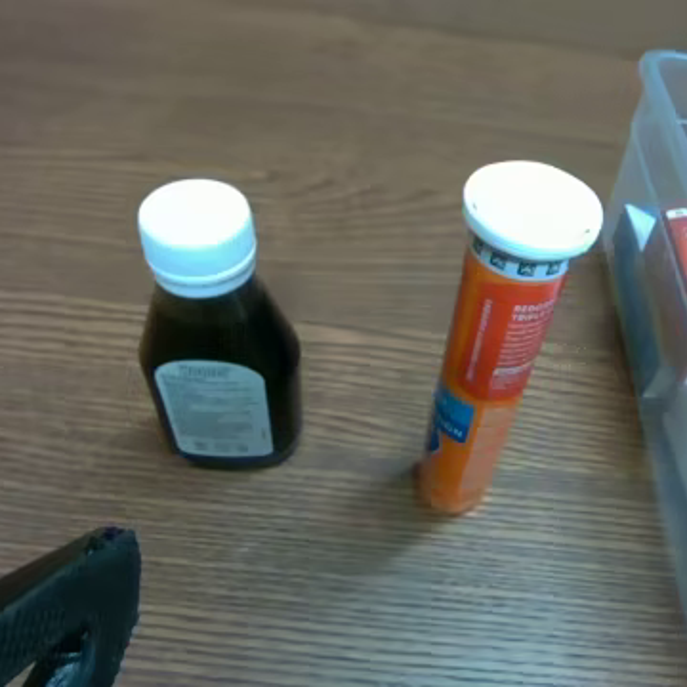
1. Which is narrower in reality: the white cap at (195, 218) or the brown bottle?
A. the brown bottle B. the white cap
B
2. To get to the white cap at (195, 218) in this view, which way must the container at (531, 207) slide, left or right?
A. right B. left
B
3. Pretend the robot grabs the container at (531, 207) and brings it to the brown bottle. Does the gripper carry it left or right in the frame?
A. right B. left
B
